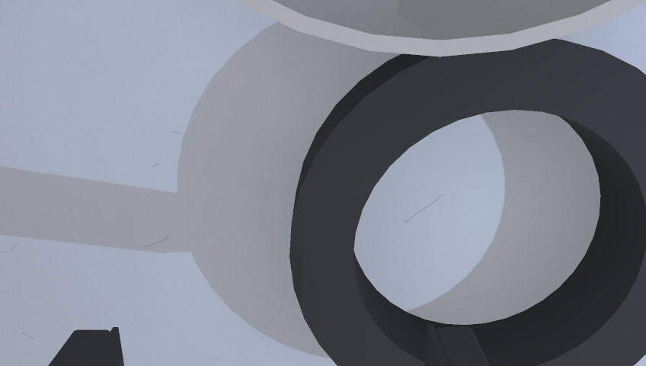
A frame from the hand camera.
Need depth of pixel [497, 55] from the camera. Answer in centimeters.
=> around 12 centimeters
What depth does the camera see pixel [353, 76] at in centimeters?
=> around 14 centimeters
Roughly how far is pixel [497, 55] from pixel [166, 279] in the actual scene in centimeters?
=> around 12 centimeters
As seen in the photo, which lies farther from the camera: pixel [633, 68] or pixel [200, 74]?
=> pixel [200, 74]
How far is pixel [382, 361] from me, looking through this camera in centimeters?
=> around 15 centimeters
